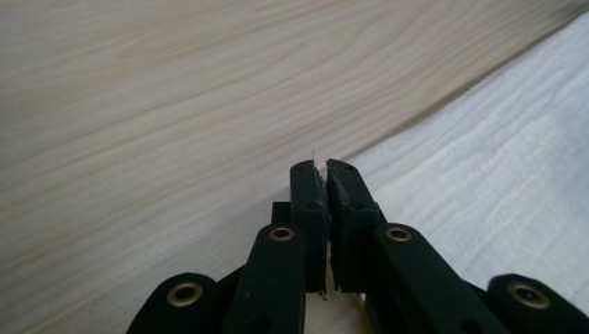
which farther pixel [524, 198] vs pixel [573, 21]: Pixel [573, 21].
real distance pixel [407, 114] to pixel [56, 48]: 22.1 centimeters.
pixel [24, 164] range from camera: 14.5 centimeters.
distance camera to pixel [407, 114]: 18.3 centimeters.
distance from pixel [573, 21] to pixel [24, 164]: 40.2 centimeters.
